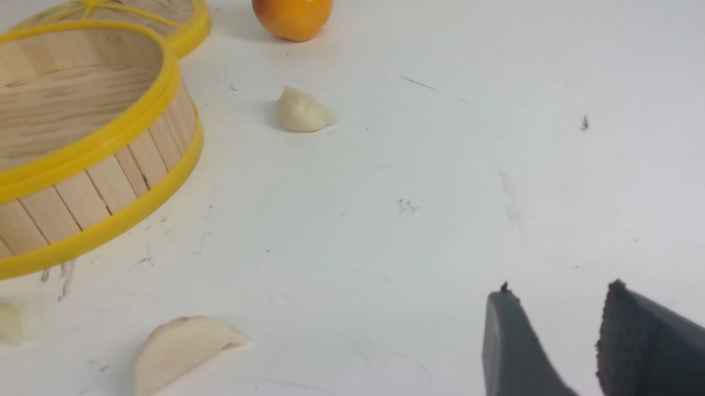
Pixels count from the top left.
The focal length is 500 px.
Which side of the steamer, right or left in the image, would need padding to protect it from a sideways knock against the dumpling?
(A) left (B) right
B

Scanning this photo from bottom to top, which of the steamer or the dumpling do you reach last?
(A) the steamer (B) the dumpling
B

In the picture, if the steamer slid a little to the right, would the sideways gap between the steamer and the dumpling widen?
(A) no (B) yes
A

